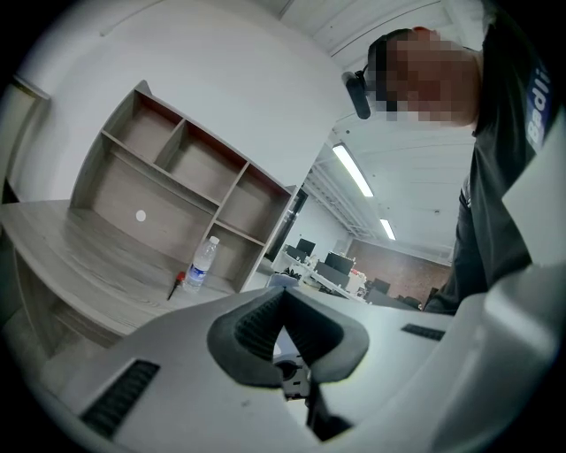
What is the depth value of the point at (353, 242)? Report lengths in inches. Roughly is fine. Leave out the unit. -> 196
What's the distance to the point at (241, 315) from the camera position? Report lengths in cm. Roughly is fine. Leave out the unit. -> 6
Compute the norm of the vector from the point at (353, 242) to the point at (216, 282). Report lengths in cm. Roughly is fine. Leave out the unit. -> 544
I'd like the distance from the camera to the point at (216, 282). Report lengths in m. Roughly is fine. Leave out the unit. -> 0.55
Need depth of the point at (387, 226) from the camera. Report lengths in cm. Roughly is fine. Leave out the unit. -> 280
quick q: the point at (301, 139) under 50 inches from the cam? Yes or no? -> yes
